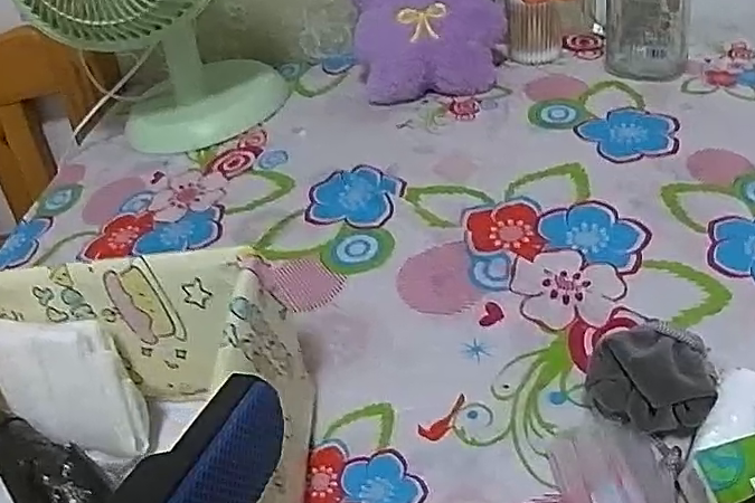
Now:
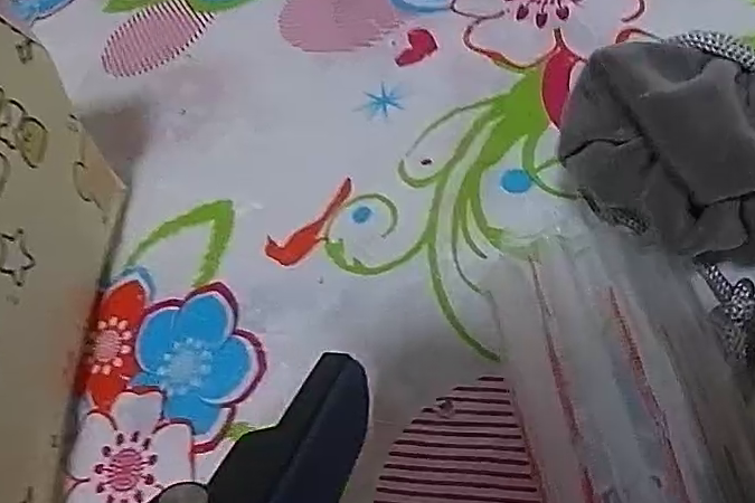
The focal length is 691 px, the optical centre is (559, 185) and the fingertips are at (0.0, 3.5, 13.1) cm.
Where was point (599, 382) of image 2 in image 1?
[606, 493]
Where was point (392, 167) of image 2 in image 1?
[486, 388]
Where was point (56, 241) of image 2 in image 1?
[297, 423]
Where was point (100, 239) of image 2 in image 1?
[309, 421]
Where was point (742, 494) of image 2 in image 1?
out of view
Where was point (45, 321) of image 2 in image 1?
[296, 467]
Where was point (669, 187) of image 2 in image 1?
[639, 400]
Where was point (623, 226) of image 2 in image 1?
[616, 420]
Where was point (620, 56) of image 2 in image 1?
[615, 338]
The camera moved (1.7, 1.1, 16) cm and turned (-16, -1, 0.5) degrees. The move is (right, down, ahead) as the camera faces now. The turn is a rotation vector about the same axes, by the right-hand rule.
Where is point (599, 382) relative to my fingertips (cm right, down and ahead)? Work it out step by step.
Match in image 1: (606, 493)
Lens distortion: too large to triangulate
Depth ~ 13.5 cm
Right of the camera ~ 0.8 cm
Down from the camera ~ 4.0 cm
Offset = (right, down, depth) - fingertips = (0.8, 4.0, 13.5) - (0.0, 3.5, 13.1) = (0.8, 0.5, 0.4) cm
Would closing now pinch that exact spot? yes
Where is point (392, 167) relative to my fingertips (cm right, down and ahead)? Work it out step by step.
Match in image 1: (486, 388)
Lens distortion: small
Corrected for the turn = (486, 388) rotated by (16, 1, -0.5) degrees = (502, 190)
Disparity in x = 502 - 392 = 110 px
Pixels from centre = 502 - 559 = -57 px
Depth = (focal length * move right - pixels from centre * move ahead) / disparity = (691 * 1.7 - (-57) * 16) / 110 = (1174.7 - (-912)) / 110 = 2086.7 / 110 = 19.0 cm
Right of the camera = (x - centre x) * depth / focal length = (392 - 559) * 19.0 / 691 = -4.6 cm
Down from the camera = (y - centre y) * depth / focal length = (167 - 185) * 19.0 / 691 = -0.5 cm
Offset = (right, down, depth) - fingertips = (-4.6, -0.5, 19.0) - (0.0, 3.5, 13.1) = (-4.6, -4.0, 5.9) cm
Would closing now pinch that exact spot? no
